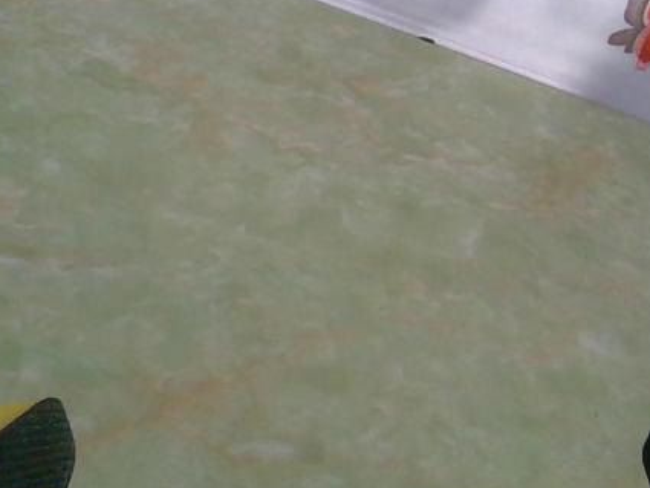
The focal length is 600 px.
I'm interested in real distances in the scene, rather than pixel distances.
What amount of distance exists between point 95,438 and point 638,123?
55.6cm

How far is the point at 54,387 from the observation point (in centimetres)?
27.3

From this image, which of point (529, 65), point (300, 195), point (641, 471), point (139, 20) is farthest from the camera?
point (529, 65)

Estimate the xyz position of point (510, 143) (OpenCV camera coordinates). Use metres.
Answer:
(0.156, -0.085, 0.495)

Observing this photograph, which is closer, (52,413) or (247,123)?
(52,413)

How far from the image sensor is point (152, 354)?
295 millimetres

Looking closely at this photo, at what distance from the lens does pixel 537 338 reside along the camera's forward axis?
36.3 centimetres

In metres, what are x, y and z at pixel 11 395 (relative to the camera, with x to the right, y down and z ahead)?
(-0.134, 0.065, 0.267)

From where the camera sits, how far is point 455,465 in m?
0.296

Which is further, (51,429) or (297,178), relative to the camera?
(297,178)

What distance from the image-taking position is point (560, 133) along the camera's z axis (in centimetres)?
52.6

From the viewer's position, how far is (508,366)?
344 mm

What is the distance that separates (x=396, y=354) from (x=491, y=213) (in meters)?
0.152

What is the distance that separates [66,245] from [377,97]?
0.893ft

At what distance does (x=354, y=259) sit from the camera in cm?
36.7

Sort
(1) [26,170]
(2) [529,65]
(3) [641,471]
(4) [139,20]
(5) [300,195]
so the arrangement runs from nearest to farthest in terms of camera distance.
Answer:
1. (3) [641,471]
2. (1) [26,170]
3. (5) [300,195]
4. (4) [139,20]
5. (2) [529,65]

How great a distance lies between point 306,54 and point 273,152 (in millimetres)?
134

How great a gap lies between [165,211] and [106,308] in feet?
0.237

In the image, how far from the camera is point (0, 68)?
1.299 feet

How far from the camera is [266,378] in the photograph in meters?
0.302

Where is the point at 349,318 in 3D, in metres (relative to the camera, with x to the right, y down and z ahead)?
(0.014, 0.041, 0.337)

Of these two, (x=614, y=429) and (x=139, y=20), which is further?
(x=139, y=20)

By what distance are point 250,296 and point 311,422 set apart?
3.02 inches
